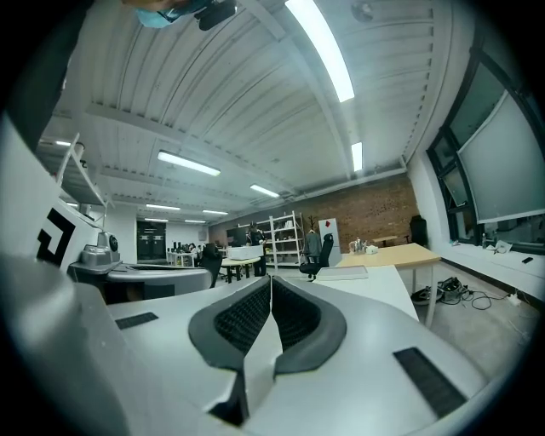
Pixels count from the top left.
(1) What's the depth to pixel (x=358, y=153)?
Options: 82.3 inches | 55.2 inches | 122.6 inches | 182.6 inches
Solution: 82.3 inches
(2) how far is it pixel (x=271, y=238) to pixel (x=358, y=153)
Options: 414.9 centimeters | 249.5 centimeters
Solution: 414.9 centimeters
